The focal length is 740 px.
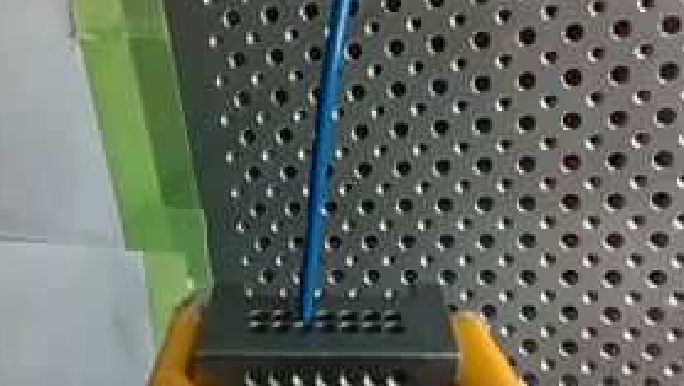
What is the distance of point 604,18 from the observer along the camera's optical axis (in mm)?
338

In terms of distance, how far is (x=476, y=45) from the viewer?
352 millimetres

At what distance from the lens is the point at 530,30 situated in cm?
34.7

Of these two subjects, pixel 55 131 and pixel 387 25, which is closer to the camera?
pixel 387 25

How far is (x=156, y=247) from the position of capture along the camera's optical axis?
422mm

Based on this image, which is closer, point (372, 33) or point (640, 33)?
point (640, 33)

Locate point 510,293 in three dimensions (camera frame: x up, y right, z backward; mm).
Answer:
(-53, 88, -387)

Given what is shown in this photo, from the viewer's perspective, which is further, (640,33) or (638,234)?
(638,234)

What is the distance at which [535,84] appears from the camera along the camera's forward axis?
352 millimetres

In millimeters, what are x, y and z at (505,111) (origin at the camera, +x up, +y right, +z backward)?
(38, 78, -358)

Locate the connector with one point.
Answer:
(321, 340)

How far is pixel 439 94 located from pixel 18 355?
325 mm

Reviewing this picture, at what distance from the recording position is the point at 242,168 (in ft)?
1.297

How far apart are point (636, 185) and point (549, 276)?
61mm

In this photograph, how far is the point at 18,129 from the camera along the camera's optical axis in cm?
41.8

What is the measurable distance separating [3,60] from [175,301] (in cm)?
16.4

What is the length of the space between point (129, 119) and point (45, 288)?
13.1 centimetres

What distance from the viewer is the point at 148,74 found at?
390 millimetres
